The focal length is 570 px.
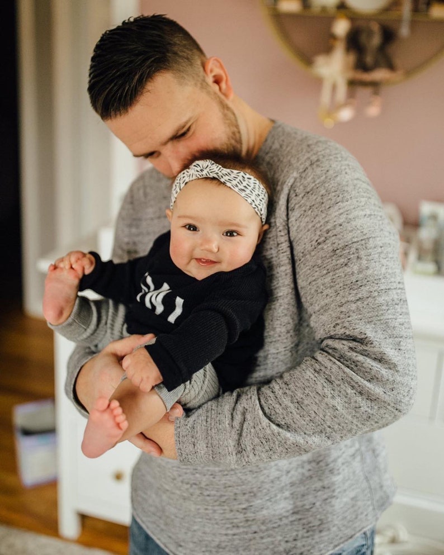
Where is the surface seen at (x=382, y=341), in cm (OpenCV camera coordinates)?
(19, 8, 68)

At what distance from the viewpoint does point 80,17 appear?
9.42ft

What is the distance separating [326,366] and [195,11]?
1.67 m

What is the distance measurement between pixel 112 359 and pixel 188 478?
23 centimetres

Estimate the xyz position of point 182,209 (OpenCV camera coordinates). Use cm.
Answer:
(-6, -10, 84)

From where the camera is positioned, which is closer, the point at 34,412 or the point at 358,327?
the point at 358,327

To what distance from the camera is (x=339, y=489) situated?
888mm

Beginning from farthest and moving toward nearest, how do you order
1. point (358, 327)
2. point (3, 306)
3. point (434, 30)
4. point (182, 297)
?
point (3, 306) > point (434, 30) > point (182, 297) > point (358, 327)

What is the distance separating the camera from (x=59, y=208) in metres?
3.21

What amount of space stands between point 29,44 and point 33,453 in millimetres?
2117

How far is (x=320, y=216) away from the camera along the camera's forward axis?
74 centimetres

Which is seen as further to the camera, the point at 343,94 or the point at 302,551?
the point at 343,94

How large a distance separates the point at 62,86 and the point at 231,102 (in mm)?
2352

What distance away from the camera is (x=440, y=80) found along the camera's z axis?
186 cm

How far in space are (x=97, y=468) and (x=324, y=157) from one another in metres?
1.45

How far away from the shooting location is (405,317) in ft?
2.29

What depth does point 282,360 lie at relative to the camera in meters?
0.85

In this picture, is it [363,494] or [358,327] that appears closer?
[358,327]

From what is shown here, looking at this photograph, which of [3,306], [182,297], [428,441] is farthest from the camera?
[3,306]

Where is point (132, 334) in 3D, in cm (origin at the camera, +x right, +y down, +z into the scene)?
(-14, 9, 92)

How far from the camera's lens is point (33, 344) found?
3.24 meters

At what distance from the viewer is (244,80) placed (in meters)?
2.03

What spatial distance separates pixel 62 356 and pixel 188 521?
0.95 meters
